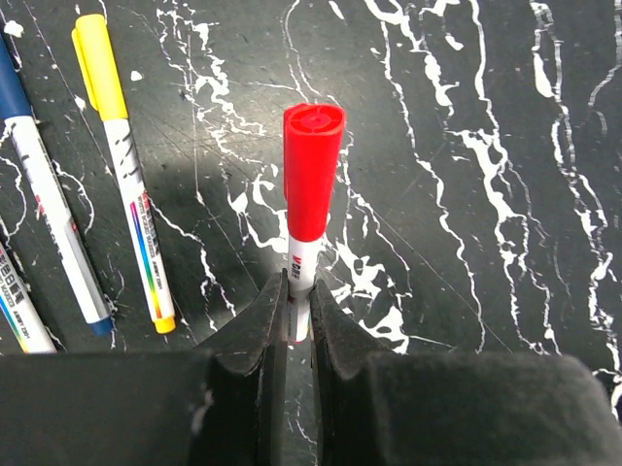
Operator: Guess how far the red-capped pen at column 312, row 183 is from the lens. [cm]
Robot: 8.5 centimetres
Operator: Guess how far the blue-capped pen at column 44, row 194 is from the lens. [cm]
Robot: 15.9 centimetres
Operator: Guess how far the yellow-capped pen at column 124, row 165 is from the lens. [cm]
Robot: 16.6 centimetres
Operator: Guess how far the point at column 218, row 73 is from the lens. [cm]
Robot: 17.9 centimetres
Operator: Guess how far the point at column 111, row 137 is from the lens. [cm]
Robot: 16.3 centimetres
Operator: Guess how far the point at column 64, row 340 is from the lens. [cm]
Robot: 17.9 centimetres
